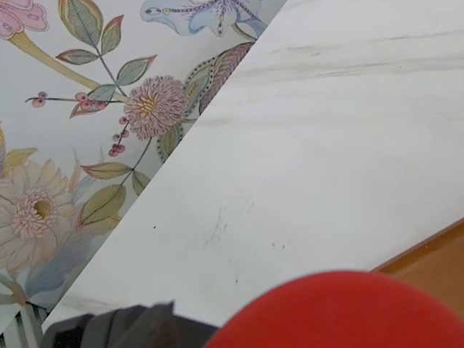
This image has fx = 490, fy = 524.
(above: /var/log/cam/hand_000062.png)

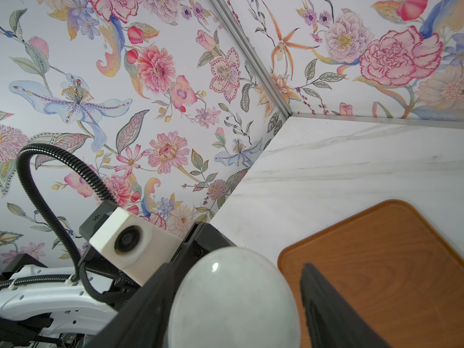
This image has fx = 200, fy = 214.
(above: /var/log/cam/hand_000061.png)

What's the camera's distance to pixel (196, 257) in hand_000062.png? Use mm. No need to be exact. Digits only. 581
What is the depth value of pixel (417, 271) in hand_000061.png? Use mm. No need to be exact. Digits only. 326
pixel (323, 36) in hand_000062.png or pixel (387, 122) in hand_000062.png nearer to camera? pixel (387, 122) in hand_000062.png
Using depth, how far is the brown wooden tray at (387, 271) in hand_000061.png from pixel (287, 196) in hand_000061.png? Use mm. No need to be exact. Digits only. 295
